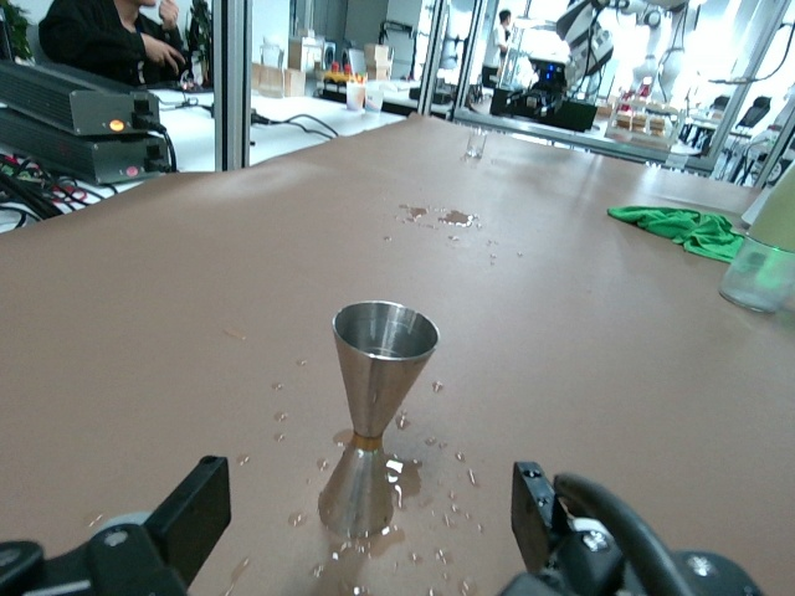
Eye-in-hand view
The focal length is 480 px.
Only counting the approach direction, the jigger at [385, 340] is forward of the fingertip plane by 7 cm.
Measured in the wrist cam image, the jigger's vertical distance from the end effector's aim line is 4 cm up.
